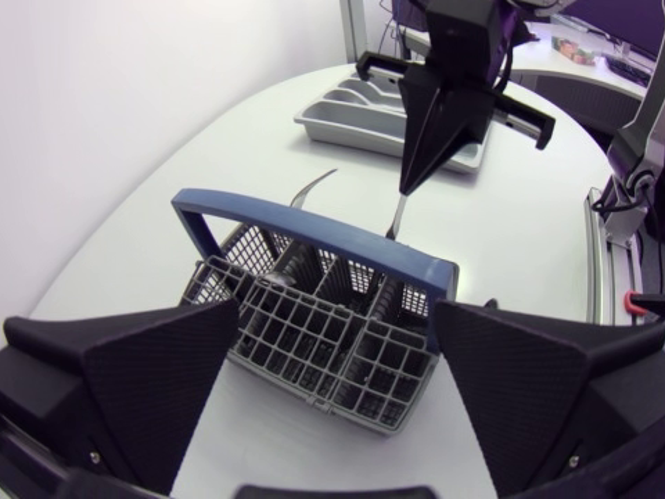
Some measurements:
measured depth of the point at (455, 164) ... 465 millimeters.
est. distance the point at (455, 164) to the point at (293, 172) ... 285 millimeters.
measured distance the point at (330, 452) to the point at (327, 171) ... 440 millimeters.
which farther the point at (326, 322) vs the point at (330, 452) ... The point at (330, 452).
